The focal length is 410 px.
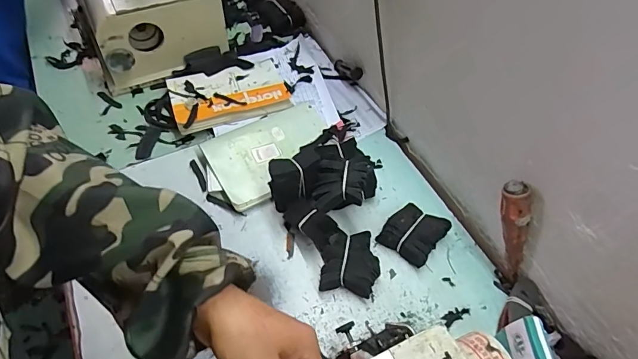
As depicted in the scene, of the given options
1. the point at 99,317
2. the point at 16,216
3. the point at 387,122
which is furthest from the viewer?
the point at 387,122

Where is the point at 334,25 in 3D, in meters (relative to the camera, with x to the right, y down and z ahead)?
(0.033, -0.322, 0.865)

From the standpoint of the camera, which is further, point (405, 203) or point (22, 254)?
point (405, 203)

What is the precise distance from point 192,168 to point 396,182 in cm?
33.1

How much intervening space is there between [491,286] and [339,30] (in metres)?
0.58

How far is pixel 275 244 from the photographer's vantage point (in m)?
0.60

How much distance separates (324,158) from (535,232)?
0.30 meters

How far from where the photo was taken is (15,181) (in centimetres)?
27.3

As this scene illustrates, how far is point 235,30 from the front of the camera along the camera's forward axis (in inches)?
35.83

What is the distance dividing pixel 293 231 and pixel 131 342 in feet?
1.10

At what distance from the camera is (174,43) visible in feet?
2.52

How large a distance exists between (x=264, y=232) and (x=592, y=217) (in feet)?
1.34

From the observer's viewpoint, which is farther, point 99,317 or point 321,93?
point 321,93

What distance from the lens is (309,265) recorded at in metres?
0.58

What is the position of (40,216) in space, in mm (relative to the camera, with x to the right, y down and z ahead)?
(-195, 26, 288)

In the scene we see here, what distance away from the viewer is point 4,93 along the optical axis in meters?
0.30

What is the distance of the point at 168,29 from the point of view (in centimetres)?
74.4

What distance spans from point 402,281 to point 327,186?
167 millimetres

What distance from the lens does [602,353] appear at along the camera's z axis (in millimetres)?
486

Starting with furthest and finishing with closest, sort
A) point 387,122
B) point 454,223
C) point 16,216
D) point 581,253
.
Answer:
1. point 387,122
2. point 454,223
3. point 581,253
4. point 16,216

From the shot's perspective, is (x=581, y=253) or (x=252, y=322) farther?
(x=581, y=253)

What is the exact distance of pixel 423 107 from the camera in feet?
2.06

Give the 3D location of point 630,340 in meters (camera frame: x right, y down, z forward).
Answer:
(0.336, 0.174, 0.445)
